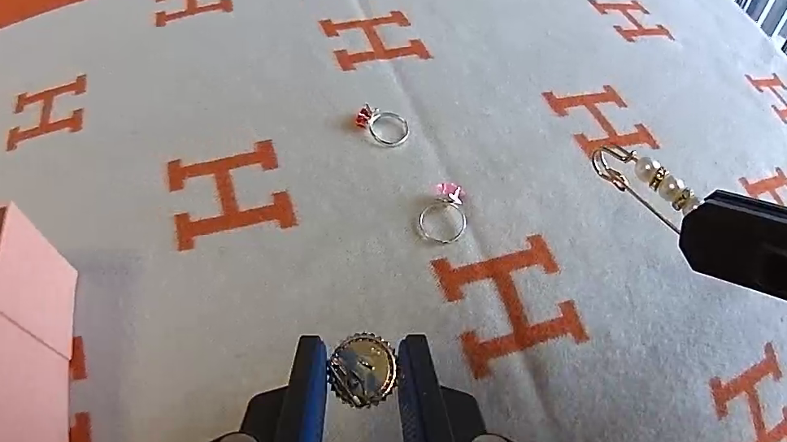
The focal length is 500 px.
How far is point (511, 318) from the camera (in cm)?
16.4
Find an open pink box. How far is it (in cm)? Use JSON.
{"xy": [23, 294], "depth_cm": 13.0}
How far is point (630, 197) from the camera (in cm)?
19.1
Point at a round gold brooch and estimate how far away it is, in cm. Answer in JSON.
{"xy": [363, 373], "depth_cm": 12.6}
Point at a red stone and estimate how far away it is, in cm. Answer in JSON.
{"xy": [381, 125], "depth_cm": 20.9}
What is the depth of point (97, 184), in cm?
19.4
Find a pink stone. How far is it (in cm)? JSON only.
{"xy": [442, 217], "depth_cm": 18.5}
